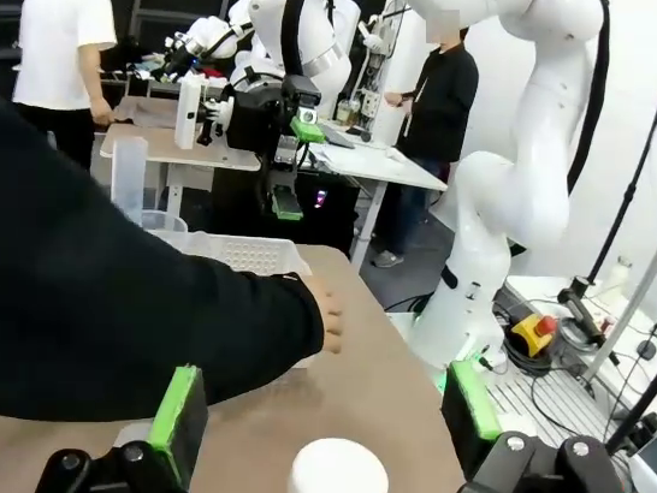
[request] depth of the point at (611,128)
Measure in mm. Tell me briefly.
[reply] The range from the camera to the point at (611,128) is 2268 mm.
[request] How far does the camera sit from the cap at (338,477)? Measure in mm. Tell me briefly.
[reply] The camera sees the cap at (338,477) at a depth of 202 mm.
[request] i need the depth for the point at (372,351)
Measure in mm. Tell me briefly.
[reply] Along the camera's viewing axis, the point at (372,351) is 585 mm out.
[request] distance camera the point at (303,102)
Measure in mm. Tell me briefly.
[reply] The depth of the point at (303,102) is 384 mm.
